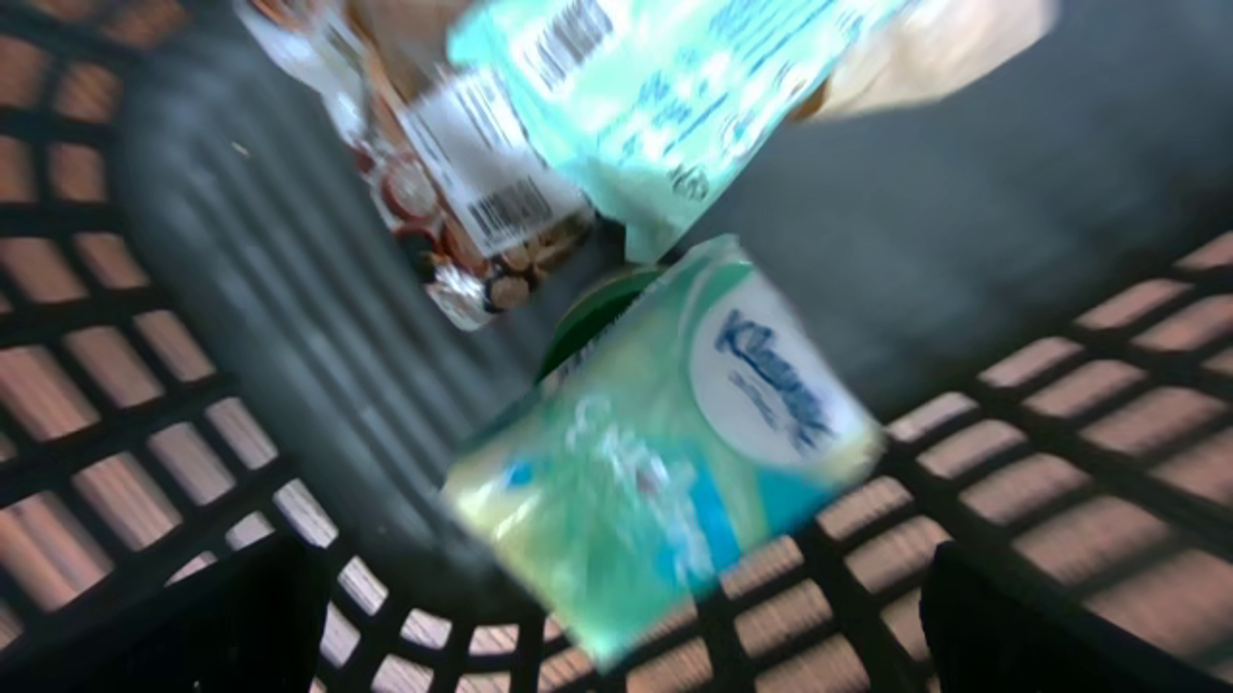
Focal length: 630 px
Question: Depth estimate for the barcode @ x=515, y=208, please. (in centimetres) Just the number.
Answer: 18.8

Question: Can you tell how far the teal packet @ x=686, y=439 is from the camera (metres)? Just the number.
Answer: 0.116

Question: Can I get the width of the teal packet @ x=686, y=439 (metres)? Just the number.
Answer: 0.050

